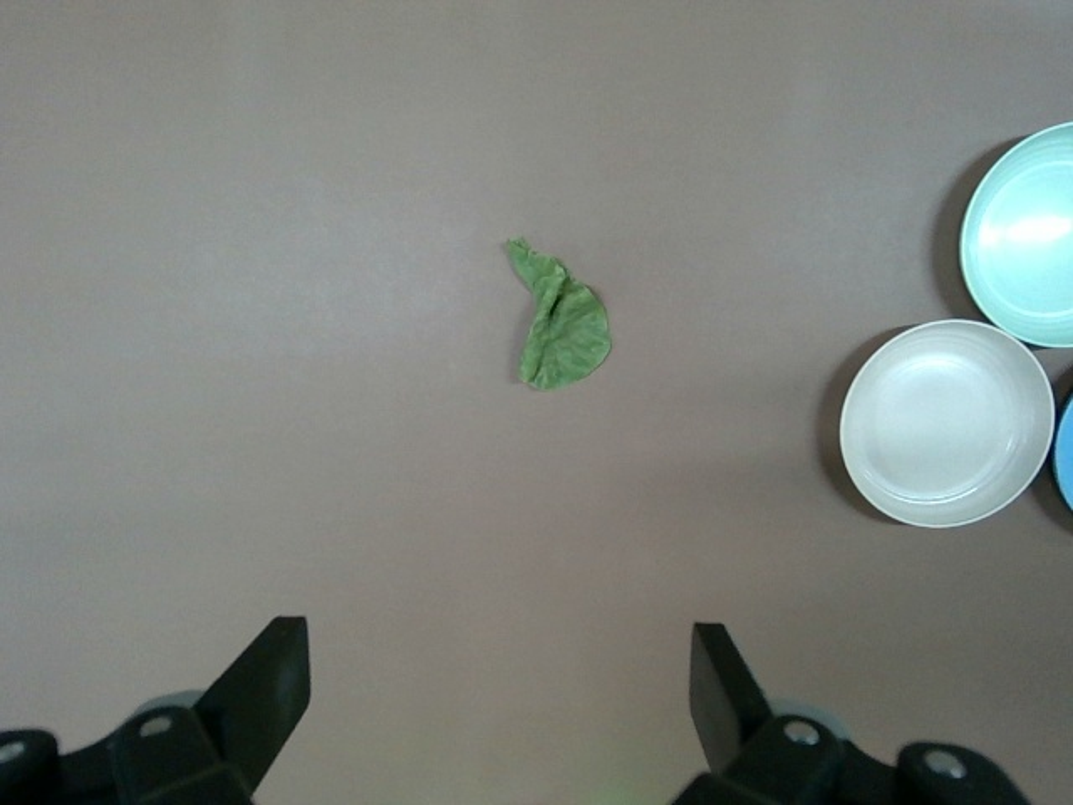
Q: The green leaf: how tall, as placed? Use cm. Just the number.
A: 1.9
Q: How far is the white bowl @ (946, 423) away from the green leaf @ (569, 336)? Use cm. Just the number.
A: 37.4
